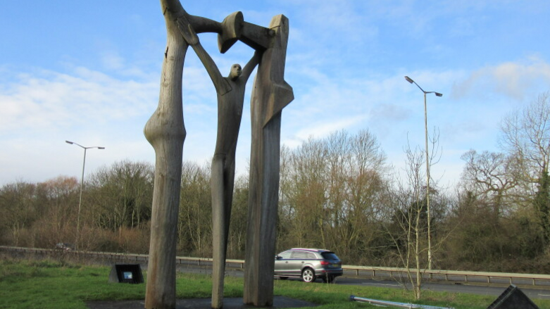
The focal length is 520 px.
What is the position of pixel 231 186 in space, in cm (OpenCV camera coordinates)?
(-76, 55, 912)

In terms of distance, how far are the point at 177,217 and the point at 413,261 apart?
9601mm

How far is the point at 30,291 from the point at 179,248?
3191cm

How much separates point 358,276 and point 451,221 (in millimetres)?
7810

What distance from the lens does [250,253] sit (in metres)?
9.14

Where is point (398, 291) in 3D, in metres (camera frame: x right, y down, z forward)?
(3.72, 4.13, 15.74)

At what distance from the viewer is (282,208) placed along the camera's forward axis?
1480 inches

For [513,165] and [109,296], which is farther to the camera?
[513,165]

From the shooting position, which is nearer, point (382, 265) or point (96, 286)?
point (96, 286)

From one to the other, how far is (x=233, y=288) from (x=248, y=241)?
8.93ft

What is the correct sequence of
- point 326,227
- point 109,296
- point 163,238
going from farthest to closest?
point 326,227, point 109,296, point 163,238

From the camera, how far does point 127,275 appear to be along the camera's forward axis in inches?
516

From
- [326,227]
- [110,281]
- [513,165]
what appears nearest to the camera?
[110,281]

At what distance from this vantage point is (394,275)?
2522 cm

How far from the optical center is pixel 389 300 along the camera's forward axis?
370 inches

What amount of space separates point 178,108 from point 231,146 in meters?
1.17

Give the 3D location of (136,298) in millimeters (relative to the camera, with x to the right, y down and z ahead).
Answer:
(-2585, 2692, 9927)

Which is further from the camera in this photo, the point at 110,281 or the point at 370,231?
the point at 370,231

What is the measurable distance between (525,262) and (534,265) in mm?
576

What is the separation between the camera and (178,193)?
847cm

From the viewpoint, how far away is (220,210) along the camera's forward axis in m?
8.99

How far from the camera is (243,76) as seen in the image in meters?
9.42

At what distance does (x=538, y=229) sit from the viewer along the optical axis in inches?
1054
